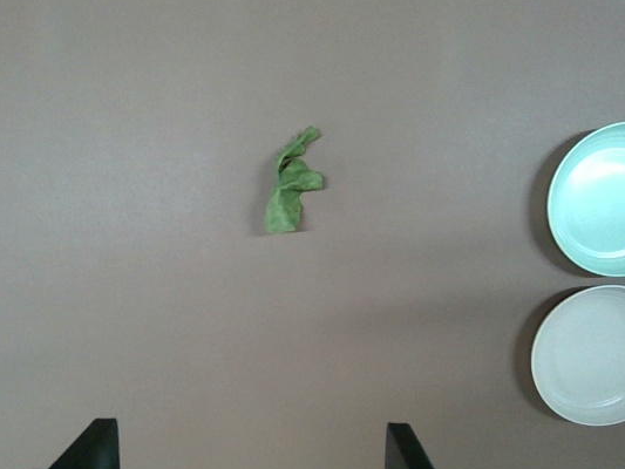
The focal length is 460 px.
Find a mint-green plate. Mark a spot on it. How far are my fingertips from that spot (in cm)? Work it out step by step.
Where the fingertips would meet: pixel (253, 445), depth ≈ 16.4 cm
Mint-green plate: pixel (599, 203), depth ≈ 59.6 cm
Forward = object depth − fingertip depth = 59.6 − 16.4 = 43.2 cm
Right of the fingertips ≈ 43.1 cm
Down from the fingertips ≈ -15.5 cm
Straight-line distance = √(forward² + right² + down²) = √(43.2² + 43.1² + (-15.5)²) = 63.0 cm
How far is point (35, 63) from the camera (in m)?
0.584
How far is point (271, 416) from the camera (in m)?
0.649
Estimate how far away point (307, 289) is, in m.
0.623
